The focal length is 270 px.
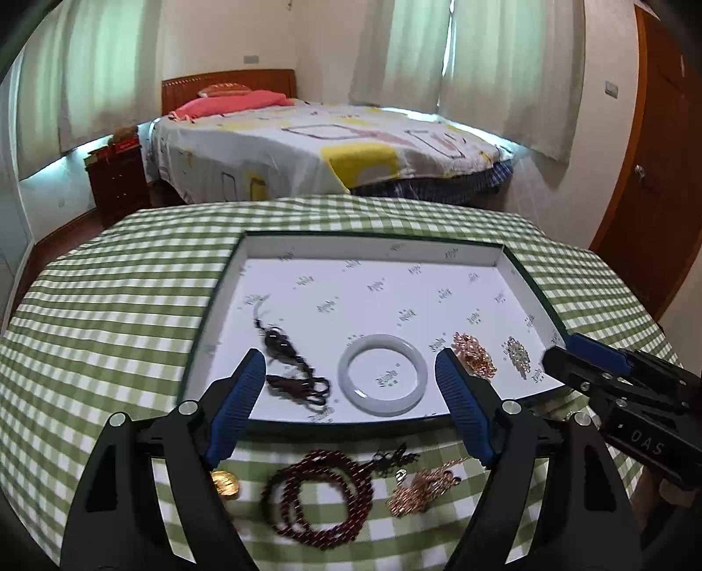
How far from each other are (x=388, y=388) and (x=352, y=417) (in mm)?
37

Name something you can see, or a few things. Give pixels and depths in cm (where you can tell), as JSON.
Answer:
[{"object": "rose-gold chain", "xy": [421, 487]}, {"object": "bed", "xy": [333, 149], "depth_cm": 49.1}, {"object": "wooden door", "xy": [654, 175]}, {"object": "shallow white box tray", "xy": [373, 252], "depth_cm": 31.1}, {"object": "pale jade bangle", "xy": [383, 374]}, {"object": "dark nightstand", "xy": [116, 185]}]

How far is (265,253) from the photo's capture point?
0.301m

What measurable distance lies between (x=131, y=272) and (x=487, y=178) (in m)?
1.421

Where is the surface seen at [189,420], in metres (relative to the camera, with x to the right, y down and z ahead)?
(-0.049, 0.041, 0.063)

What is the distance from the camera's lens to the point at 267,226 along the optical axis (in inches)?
14.31

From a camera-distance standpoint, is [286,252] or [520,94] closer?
[286,252]

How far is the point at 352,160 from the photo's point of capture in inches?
19.93

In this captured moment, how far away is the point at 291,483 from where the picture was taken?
0.422 ft

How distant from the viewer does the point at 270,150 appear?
1.781ft

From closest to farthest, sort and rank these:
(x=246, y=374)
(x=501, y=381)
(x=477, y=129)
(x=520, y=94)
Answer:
(x=246, y=374) < (x=501, y=381) < (x=520, y=94) < (x=477, y=129)

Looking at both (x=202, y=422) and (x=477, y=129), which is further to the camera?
(x=477, y=129)

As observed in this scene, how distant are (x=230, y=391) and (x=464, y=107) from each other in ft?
6.011

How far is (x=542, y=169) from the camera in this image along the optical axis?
1228 millimetres

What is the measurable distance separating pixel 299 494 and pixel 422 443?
0.090 m

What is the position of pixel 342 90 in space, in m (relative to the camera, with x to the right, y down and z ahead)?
(-0.082, -1.688, 1.932)

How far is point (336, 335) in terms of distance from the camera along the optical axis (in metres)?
0.229

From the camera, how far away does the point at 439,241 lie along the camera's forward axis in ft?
1.017
